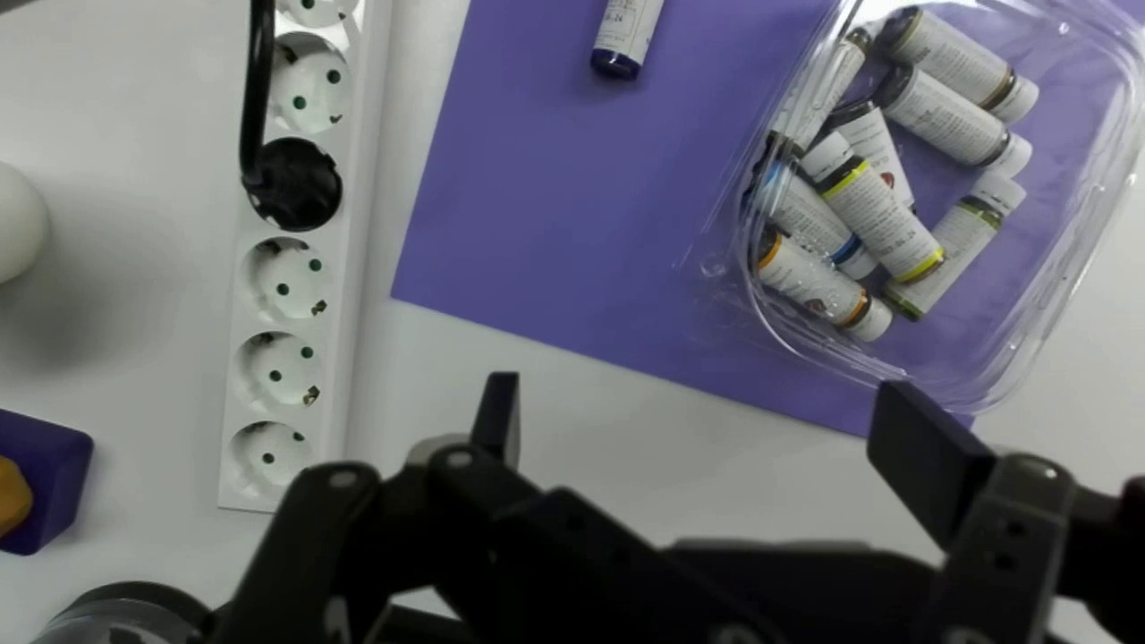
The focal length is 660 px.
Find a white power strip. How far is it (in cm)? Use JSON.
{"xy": [296, 289], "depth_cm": 30.4}
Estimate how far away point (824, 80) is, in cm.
30.5
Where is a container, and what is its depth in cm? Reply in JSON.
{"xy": [1067, 47], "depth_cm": 33.4}
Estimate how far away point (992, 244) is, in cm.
35.0
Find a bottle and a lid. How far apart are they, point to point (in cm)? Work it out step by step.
Bottle: at (856, 193), depth ≈ 30.1 cm
Lid: at (996, 189), depth ≈ 31.4 cm
Difference in the image plane ≈ 7.2 cm
Depth difference = 31.4 − 30.1 = 1.3 cm
Total distance = √(difference in the image plane² + depth difference²) = √(7.2² + 1.3²) = 7.3 cm
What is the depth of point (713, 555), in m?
0.096
